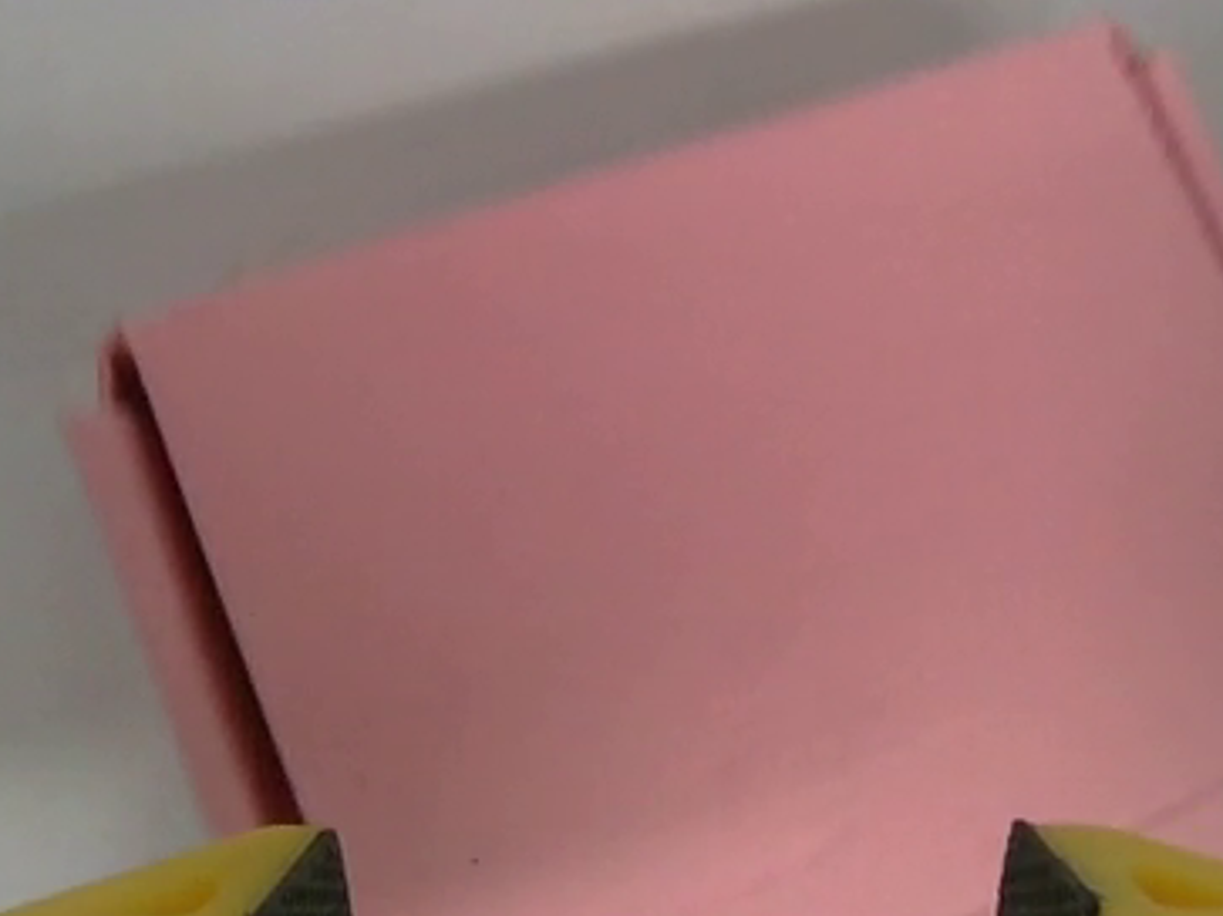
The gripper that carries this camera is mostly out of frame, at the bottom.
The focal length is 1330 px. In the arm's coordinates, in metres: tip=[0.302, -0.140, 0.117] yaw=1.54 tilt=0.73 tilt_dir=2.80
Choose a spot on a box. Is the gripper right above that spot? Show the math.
Box: pixel (665, 543)
Going straight down, the gripper lands at: (539, 831)
Error right in the picture ≈ 0.014 m
Error up in the picture ≈ 0.032 m
Picture right, in the arm's axes = (cos(yaw), sin(yaw)) = (cos(1.54), sin(1.54)) = (0.031, 1.000)
Picture up, in the arm's axes = (-sin(yaw), cos(yaw)) = (-1.000, 0.031)
Move = error right × picture right + error up × picture up = 0.014 × (0.031, 1.000) + 0.032 × (-1.000, 0.031) = (-0.032, 0.015) m
New position = tip + move = (0.302, -0.140) + (-0.032, 0.015) = (0.270, -0.125) m
Distance to move = √((-0.032)² + 0.015²) = 0.035 m
Lined up (within 0.02 m)? 0.035 ≥ 0.02, so no
